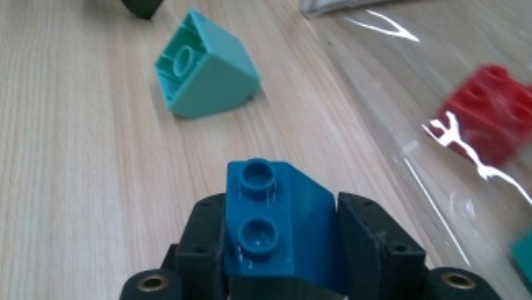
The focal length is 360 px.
Prompt: Ignore everything else; how wide is the blue toy brick near (207,72)? Tell me briefly.
Response: roughly 4.2 cm

